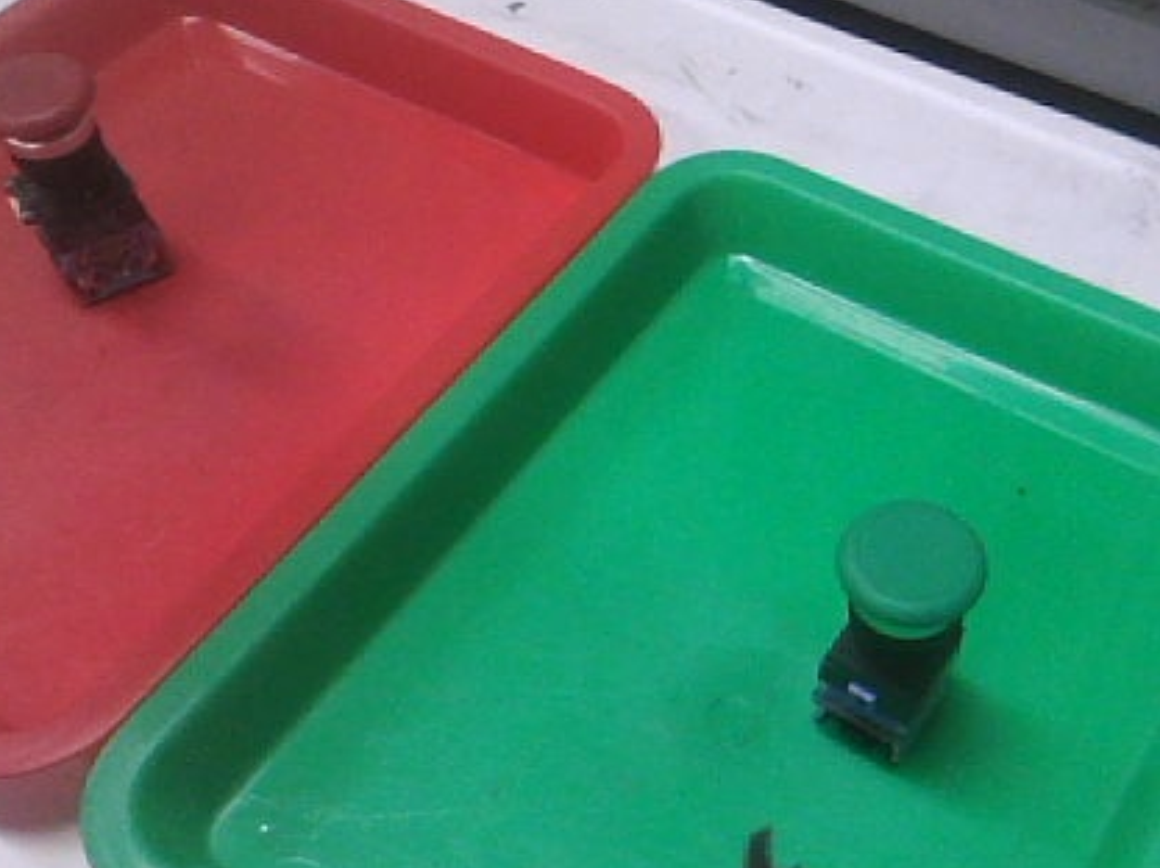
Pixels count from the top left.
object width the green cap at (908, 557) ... 3.7 cm.
